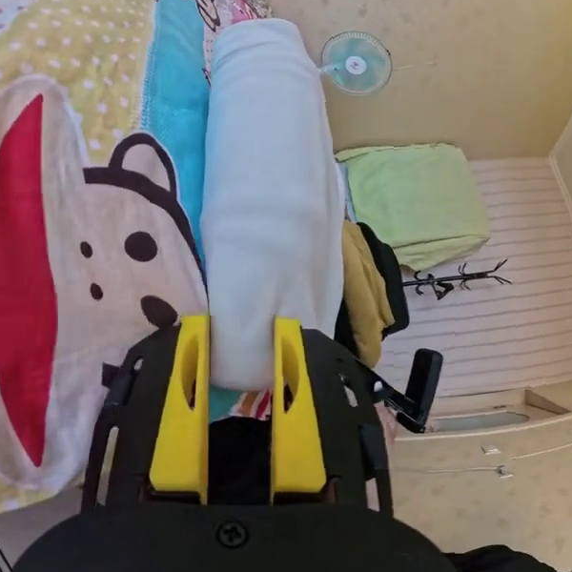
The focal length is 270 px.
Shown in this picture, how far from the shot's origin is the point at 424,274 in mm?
2232

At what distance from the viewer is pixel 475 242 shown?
1.94 meters

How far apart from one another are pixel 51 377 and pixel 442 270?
8.469 feet

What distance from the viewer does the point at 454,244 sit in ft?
6.52

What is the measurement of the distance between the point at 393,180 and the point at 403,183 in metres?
0.09

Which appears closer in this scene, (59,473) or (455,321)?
(59,473)

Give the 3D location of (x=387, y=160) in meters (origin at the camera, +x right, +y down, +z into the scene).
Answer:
(0.866, -1.056, 2.096)

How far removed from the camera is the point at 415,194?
203.4 centimetres

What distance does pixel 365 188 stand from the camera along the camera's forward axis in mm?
2123

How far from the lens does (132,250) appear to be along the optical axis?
0.12 metres

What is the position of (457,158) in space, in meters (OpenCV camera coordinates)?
(1.514, -1.140, 2.009)

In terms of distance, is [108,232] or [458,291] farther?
[458,291]

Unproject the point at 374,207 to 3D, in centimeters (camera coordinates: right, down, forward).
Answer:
(71.3, -63.7, 210.0)

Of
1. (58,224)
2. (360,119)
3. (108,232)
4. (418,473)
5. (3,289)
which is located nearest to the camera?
(3,289)

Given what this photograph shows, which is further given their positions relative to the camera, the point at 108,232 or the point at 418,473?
the point at 418,473

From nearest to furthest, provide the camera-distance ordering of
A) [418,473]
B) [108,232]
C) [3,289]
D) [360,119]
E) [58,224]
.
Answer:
[3,289] < [58,224] < [108,232] < [418,473] < [360,119]

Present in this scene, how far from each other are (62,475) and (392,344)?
8.530 feet

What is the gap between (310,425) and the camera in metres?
0.07

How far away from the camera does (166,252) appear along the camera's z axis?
0.14 metres

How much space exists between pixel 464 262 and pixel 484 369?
982mm

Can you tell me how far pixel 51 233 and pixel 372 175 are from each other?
7.754 ft

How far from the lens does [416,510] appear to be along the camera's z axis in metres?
0.77

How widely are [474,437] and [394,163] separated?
6.762 feet
